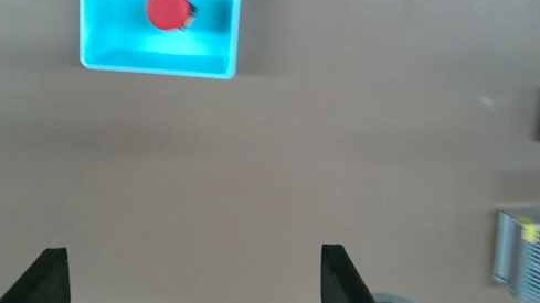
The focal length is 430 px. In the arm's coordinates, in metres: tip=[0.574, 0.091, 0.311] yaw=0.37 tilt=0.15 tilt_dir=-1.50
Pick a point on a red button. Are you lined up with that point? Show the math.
Red button: pixel (167, 9)
Where the gripper would land: (227, 85)
Gap right in the image ≈ -0.049 m
Gap up in the image ≈ 0.086 m
Image right, in the arm's axes = (cos(yaw), sin(yaw)) = (cos(0.37), sin(0.37)) = (0.932, 0.362)
Image up, in the arm's axes = (-sin(yaw), cos(yaw)) = (-0.362, 0.932)
Move = gap right * image right + gap up * image up = -0.049 * (0.932, 0.362) + 0.086 * (-0.362, 0.932) = (-0.077, 0.062) m
Goal = tip + move = (0.574, 0.091) + (-0.077, 0.062) = (0.497, 0.153) m
Distance to move = sqrt((-0.077)^2 + 0.062^2) = 0.099 m
Lined up (within 0.02 m)? 0.099 >= 0.02, so no
